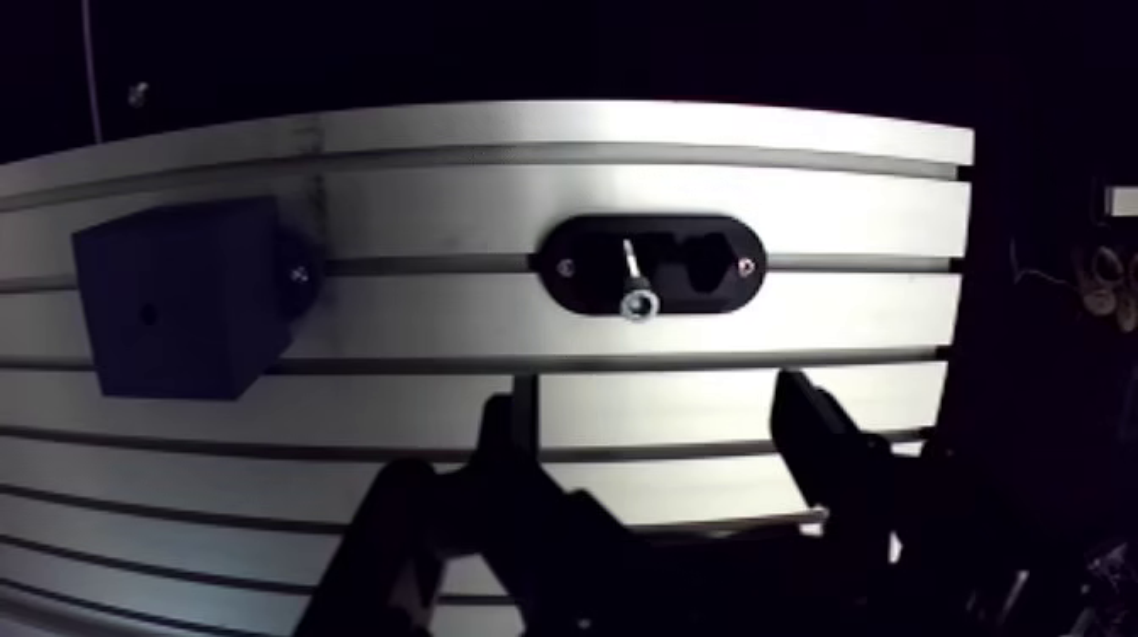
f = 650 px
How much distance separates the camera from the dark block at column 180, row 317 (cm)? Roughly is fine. 23 centimeters
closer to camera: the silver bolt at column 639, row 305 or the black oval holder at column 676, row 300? The silver bolt
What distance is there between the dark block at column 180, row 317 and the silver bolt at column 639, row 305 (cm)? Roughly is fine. 18 centimeters
